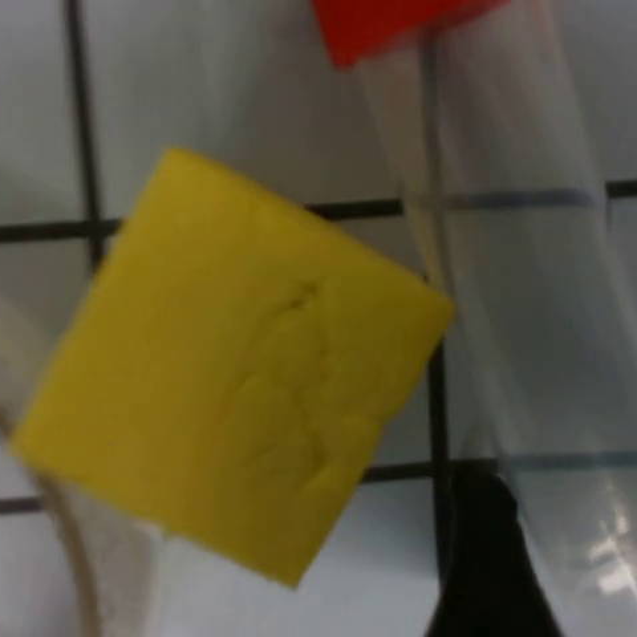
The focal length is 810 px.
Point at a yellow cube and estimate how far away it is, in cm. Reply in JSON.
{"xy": [236, 430], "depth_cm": 8.7}
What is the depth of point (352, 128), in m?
0.12
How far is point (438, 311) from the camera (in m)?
0.09
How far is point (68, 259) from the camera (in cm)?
11.7
